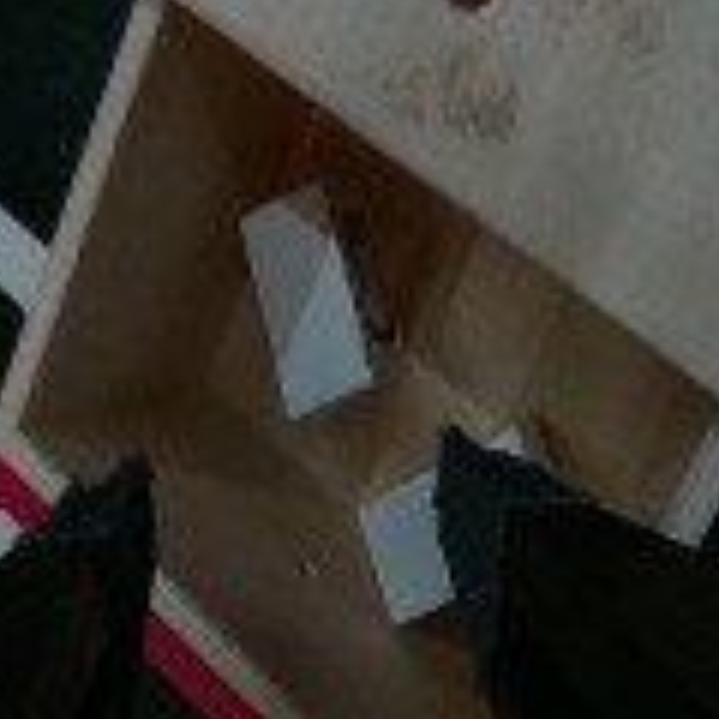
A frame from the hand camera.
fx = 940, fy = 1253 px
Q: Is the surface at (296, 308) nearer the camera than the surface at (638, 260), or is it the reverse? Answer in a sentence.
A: Comparing the surface at (296, 308) with the surface at (638, 260), the nearer to the camera is the surface at (638, 260).
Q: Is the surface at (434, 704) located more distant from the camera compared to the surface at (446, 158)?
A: yes
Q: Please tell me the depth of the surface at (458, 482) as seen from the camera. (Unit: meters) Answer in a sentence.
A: Measured from the camera, the surface at (458, 482) is 0.137 metres away.
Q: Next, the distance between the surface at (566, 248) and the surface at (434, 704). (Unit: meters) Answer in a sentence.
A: Between the surface at (566, 248) and the surface at (434, 704), the distance is 0.084 metres.
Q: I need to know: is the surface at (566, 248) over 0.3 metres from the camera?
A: no
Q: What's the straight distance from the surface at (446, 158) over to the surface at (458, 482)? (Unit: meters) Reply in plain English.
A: Straight-line distance, the surface at (446, 158) to the surface at (458, 482): 0.036 metres.
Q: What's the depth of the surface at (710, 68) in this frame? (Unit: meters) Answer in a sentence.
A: The photo places the surface at (710, 68) at a depth of 0.133 metres.
